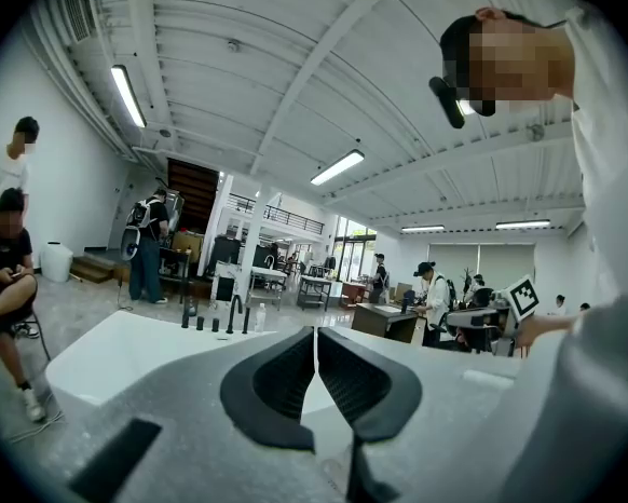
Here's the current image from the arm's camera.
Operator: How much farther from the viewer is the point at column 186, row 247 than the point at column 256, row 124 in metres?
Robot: The camera's distance to the point at column 186, row 247 is greater than its distance to the point at column 256, row 124 by 0.74 m.
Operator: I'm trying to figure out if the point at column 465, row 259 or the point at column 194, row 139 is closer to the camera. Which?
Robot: In the depth comparison of the point at column 465, row 259 and the point at column 194, row 139, the closer one is the point at column 194, row 139.
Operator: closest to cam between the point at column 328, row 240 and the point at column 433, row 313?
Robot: Of the point at column 328, row 240 and the point at column 433, row 313, the shallower in depth is the point at column 433, row 313.
